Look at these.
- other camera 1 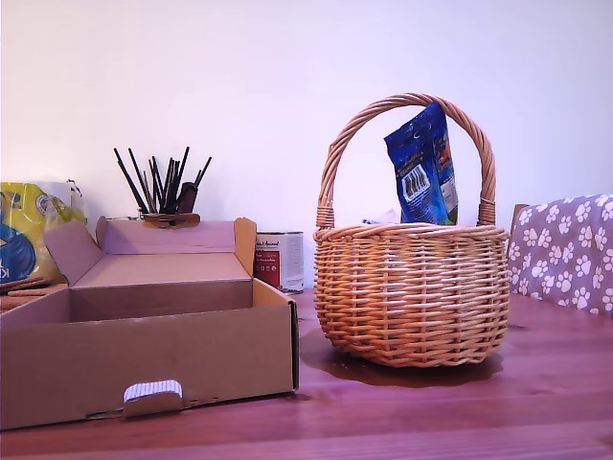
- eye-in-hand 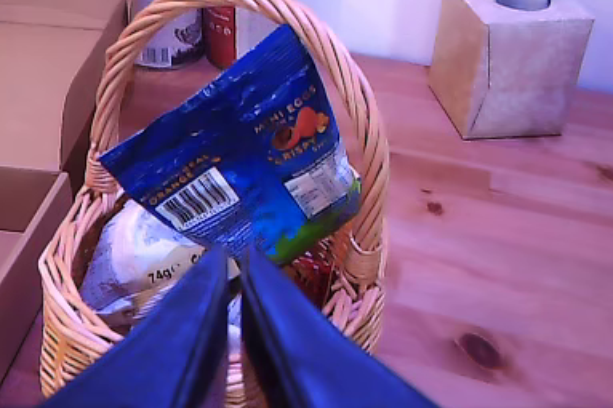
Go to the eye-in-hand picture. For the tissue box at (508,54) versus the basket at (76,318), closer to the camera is the basket.
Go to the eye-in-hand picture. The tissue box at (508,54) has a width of 137 millimetres.
